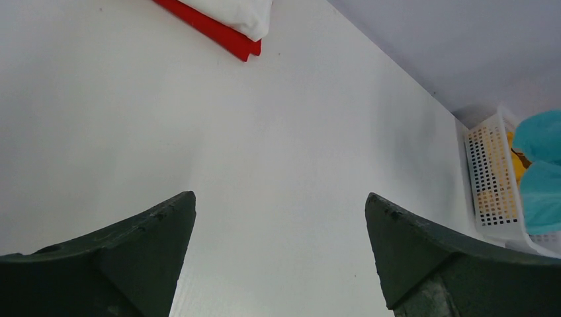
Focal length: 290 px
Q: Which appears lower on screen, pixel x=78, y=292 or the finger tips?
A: Pixel x=78, y=292.
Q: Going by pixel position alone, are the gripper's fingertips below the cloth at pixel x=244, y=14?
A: Yes.
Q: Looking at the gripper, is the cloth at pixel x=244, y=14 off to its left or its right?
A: Left.
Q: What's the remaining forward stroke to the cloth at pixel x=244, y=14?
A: ~28.8 cm.
